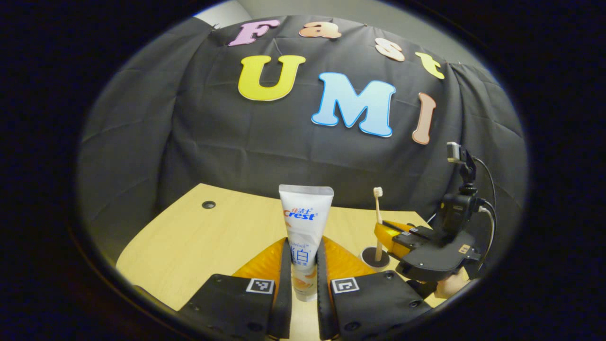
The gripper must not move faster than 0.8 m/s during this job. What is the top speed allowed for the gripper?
The top speed allowed is 0.8 m/s.
how far past the spot at pixel x=279, y=226 is the spot at pixel x=364, y=188, depth-wise
about 28.0 centimetres
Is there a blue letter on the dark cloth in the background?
Yes, the letter M on the cloth is blue.
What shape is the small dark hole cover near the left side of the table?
It looks round.
Determine the additional camera distance of the spot at pixel x=421, y=124 over the worktop at pixel x=199, y=242.
about 31.4 centimetres
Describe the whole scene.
A gripper with black and orange jaws is holding a white Crest tube upright in front of a light wooden table. A toothbrush stands upright on the table, with another black and orange gripper device to its right. Behind the table hangs a black cloth with colourful letters spelling "Fast UMI".
Check: the spot at pixel x=202, y=116 nearer than 30 centimetres to camera? Return a boolean.
false
